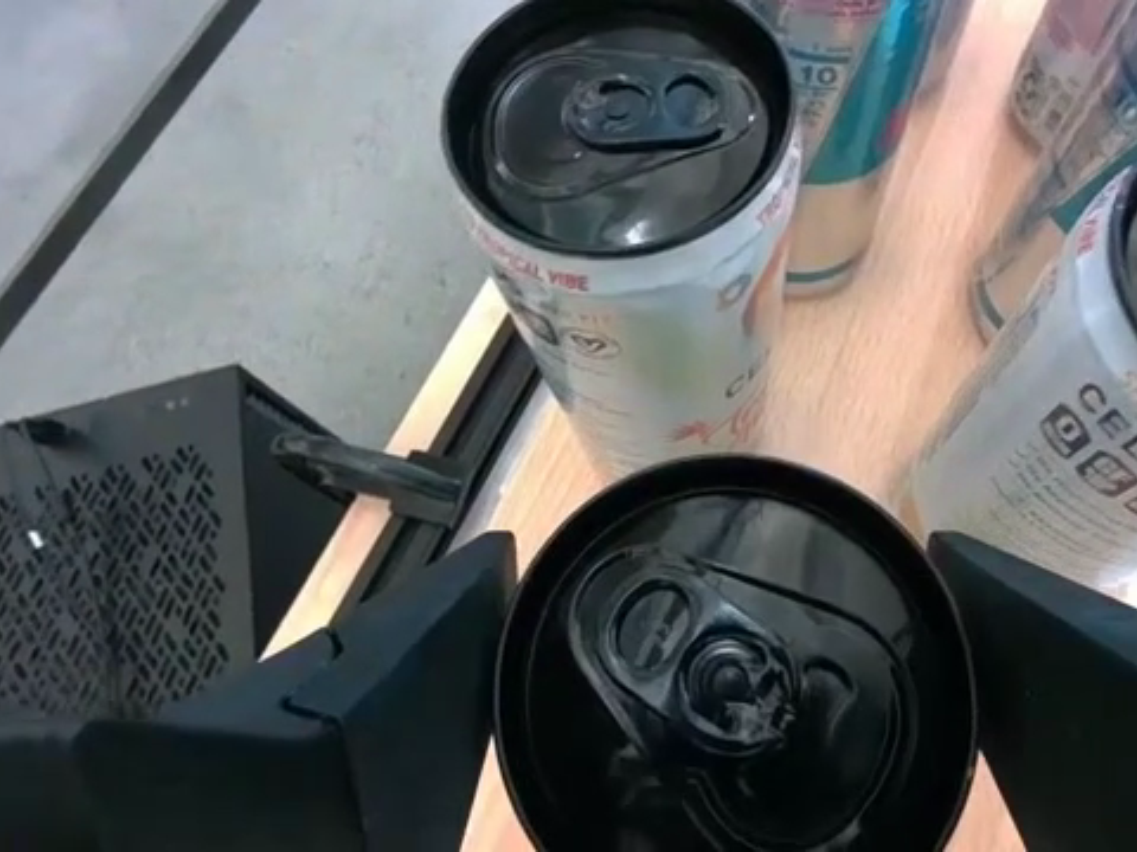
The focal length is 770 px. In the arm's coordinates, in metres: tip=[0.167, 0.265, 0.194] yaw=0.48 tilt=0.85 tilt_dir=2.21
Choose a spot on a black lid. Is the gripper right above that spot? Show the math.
Black lid: pixel (626, 199)
Going straight down, the gripper lands at: (722, 567)
Offset right in the image ≈ -0.010 m
Offset up in the image ≈ 0.049 m
Image right, in the arm's axes = (cos(yaw), sin(yaw)) = (cos(0.48), sin(0.48)) = (0.887, 0.462)
Image up, in the arm's axes = (-sin(yaw), cos(yaw)) = (-0.462, 0.887)
Move = offset right × image right + offset up × image up = -0.010 × (0.887, 0.462) + 0.049 × (-0.462, 0.887) = (-0.032, 0.039) m
Target = tip + move = (0.167, 0.265) + (-0.032, 0.039) = (0.135, 0.304) m
Distance to move = √((-0.032)² + 0.039²) = 0.050 m
Lined up (within 0.02 m)? 0.050 ≥ 0.02, so no
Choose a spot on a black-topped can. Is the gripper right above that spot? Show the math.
Black-topped can: pixel (737, 652)
Going straight down, the gripper lands at: (722, 567)
Offset right in the image ≈ 0.003 m
Offset up in the image ≈ -0.016 m
Image right, in the arm's axes = (cos(yaw), sin(yaw)) = (cos(0.48), sin(0.48)) = (0.887, 0.462)
Image up, in the arm's axes = (-sin(yaw), cos(yaw)) = (-0.462, 0.887)
Move = offset right × image right + offset up × image up = 0.003 × (0.887, 0.462) + (-0.016) × (-0.462, 0.887) = (0.010, -0.013) m
Target = tip + move = (0.167, 0.265) + (0.010, -0.013) = (0.177, 0.252) m
Distance to move = √(0.010² + (-0.013)²) = 0.016 m
Lined up (within 0.02 m)? 0.016 < 0.02, so yes
